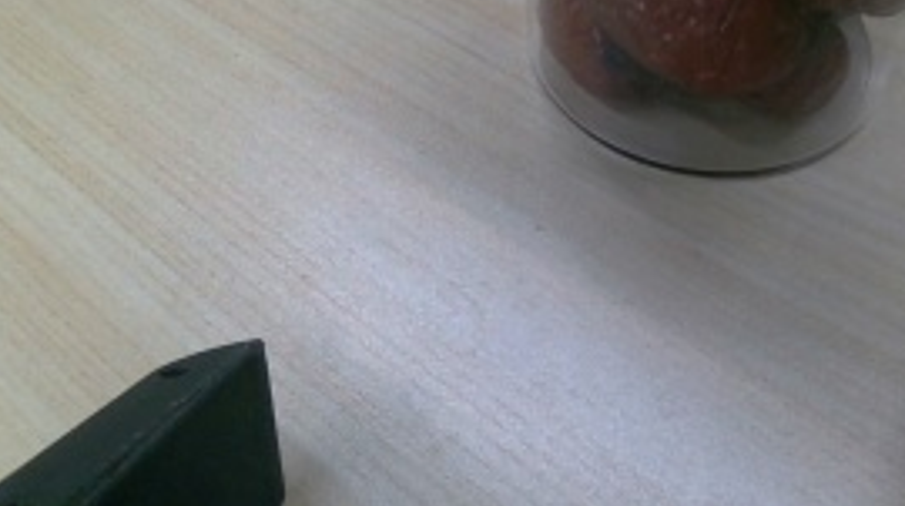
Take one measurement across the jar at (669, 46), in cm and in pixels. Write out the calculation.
Real size ≈ 5.6 cm
Edge pixels: (537, 46), (896, 46)
Size in the image = 896 - 537 = 359 px
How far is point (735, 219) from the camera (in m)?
0.117
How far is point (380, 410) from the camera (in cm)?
10.2
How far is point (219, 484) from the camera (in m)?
0.071
